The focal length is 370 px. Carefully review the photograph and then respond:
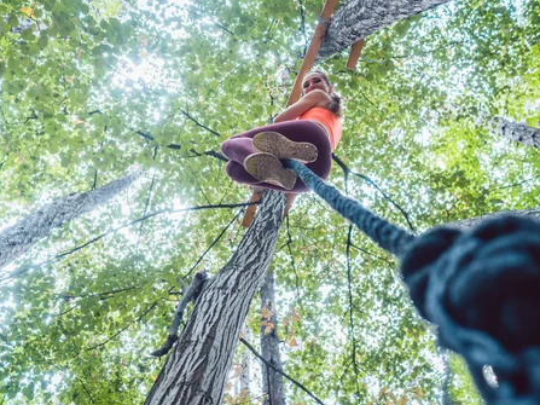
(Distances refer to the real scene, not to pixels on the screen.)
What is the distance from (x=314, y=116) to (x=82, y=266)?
6631mm

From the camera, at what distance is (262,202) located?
4447 millimetres

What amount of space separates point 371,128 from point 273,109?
2364 millimetres

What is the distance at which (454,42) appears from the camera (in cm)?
774

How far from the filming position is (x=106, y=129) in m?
4.53

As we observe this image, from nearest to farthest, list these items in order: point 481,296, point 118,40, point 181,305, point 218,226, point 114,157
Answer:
1. point 481,296
2. point 181,305
3. point 118,40
4. point 114,157
5. point 218,226

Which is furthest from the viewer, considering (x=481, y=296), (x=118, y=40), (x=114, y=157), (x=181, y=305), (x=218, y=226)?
(x=218, y=226)

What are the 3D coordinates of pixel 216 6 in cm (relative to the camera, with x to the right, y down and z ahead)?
(-64, -240, 464)

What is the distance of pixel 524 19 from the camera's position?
8.60 m

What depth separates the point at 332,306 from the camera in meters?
6.75

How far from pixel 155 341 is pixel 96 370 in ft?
3.06

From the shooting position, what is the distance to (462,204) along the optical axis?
247 inches

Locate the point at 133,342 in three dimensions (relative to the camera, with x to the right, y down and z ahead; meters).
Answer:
(-2.29, 2.36, 6.33)

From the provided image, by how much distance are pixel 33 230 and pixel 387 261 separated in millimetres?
5825

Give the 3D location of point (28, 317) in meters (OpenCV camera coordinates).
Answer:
(-3.27, 1.56, 5.15)

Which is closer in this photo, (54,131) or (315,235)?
(54,131)

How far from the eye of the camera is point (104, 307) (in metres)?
4.89

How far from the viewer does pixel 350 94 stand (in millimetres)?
5771

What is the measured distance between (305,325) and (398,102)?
15.2 feet

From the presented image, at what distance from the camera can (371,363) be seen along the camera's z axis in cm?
576

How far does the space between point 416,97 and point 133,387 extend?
257 inches

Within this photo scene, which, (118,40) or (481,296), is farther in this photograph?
(118,40)

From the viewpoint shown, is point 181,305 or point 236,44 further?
point 236,44
